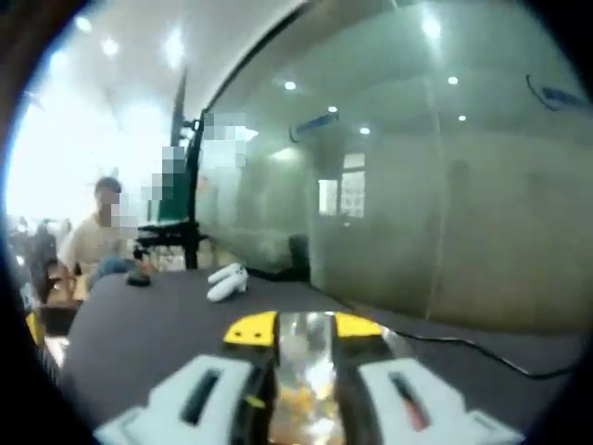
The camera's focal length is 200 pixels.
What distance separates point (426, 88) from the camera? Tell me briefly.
In this image, the depth of point (426, 88) is roughly 31.4 cm.
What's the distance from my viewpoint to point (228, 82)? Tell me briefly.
Point (228, 82) appears at a camera distance of 142.8 cm.
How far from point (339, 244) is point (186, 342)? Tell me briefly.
Straight-line distance, point (186, 342) to point (339, 244): 47.0 cm.
